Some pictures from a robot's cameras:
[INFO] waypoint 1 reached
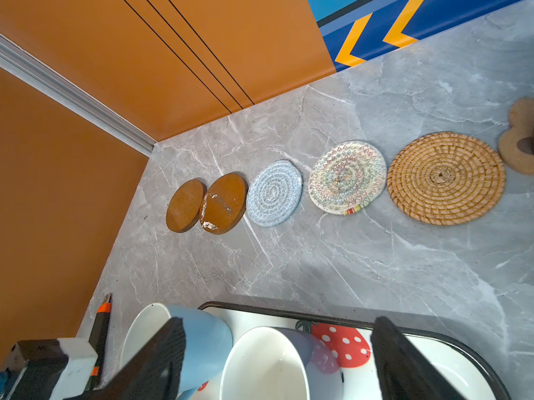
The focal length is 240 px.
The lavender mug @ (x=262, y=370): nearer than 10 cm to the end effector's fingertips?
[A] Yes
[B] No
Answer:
B
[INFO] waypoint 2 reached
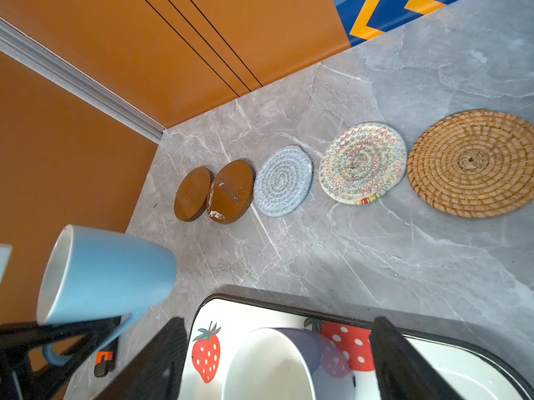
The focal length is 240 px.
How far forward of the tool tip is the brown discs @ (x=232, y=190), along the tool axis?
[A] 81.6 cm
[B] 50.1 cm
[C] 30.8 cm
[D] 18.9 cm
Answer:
C
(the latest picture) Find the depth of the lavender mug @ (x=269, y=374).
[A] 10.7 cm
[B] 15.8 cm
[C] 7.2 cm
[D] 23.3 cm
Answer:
D
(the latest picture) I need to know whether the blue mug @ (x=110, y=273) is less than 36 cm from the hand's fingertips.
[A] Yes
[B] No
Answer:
A
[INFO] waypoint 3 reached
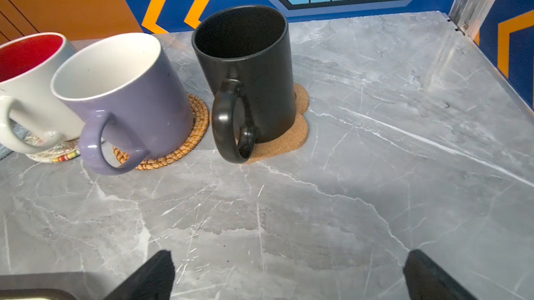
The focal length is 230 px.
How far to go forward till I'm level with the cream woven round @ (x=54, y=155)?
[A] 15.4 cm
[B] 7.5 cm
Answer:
A
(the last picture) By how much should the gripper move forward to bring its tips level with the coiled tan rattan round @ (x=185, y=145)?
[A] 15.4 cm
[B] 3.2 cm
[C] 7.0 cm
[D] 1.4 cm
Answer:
A
